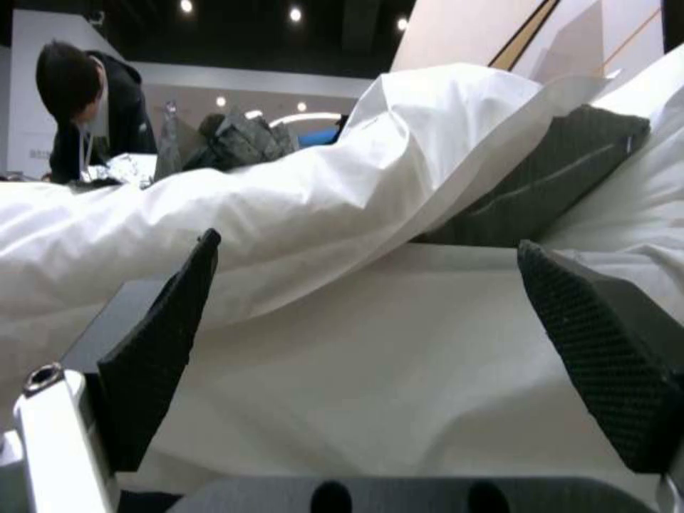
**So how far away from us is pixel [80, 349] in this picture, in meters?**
Roughly 0.076 m.

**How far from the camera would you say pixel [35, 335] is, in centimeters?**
Pixel [35, 335] sits about 28.9 cm away.

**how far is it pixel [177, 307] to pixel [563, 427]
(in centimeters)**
Around 38.2 cm.

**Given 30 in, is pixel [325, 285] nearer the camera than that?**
Yep.

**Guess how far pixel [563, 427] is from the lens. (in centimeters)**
Estimated at 34.3 cm.

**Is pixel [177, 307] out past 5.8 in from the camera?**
Nope.

